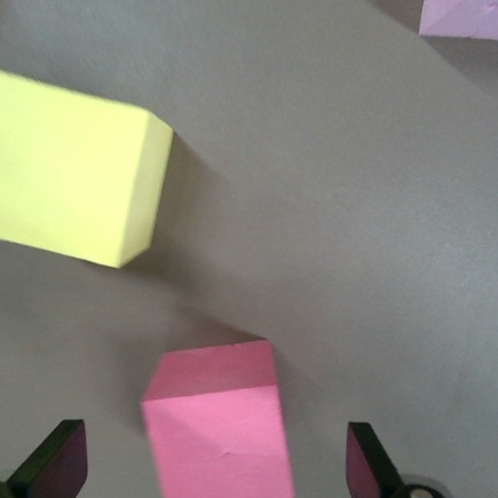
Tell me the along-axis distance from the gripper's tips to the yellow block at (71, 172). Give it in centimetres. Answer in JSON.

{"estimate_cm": 1.4}

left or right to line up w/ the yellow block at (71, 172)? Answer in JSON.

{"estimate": "left"}

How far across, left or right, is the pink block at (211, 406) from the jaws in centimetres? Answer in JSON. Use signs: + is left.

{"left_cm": 0.4}

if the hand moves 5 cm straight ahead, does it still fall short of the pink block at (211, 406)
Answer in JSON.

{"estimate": false}

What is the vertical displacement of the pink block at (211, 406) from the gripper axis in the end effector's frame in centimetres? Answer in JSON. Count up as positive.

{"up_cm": 0.5}

